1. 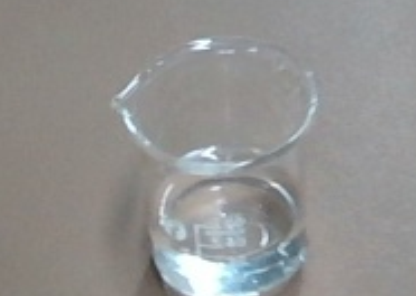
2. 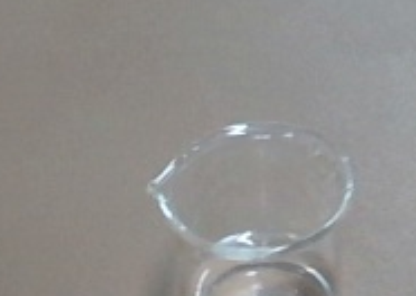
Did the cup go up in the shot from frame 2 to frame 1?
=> yes
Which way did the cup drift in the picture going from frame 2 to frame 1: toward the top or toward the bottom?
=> toward the top
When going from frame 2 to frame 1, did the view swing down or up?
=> down
